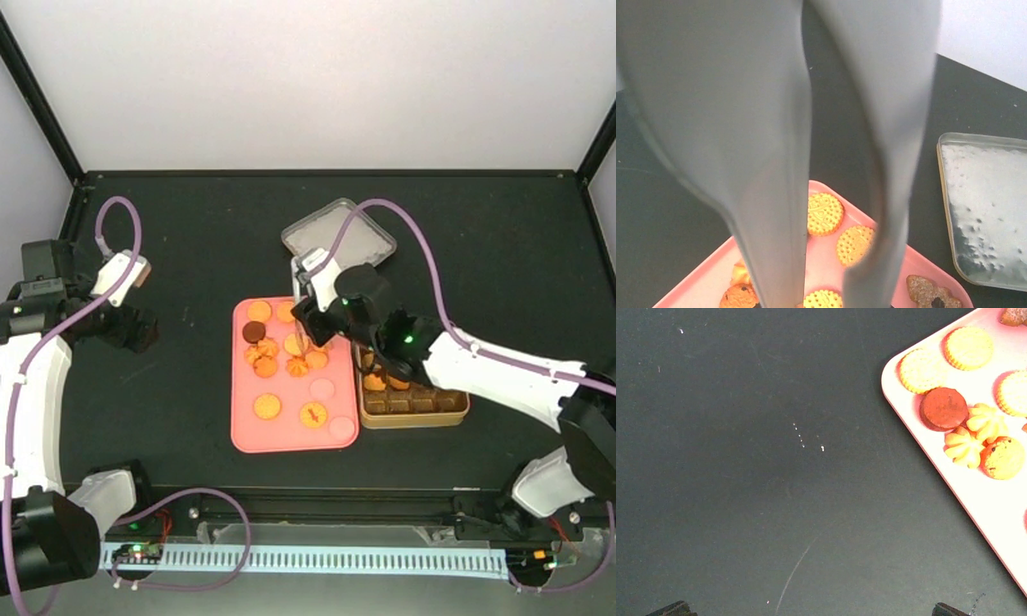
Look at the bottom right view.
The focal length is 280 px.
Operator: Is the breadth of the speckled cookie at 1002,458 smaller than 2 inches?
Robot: yes
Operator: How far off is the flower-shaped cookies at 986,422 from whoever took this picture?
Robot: Looks like 10.4 inches.
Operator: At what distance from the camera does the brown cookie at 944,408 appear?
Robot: The brown cookie at 944,408 sits about 10.7 inches away.
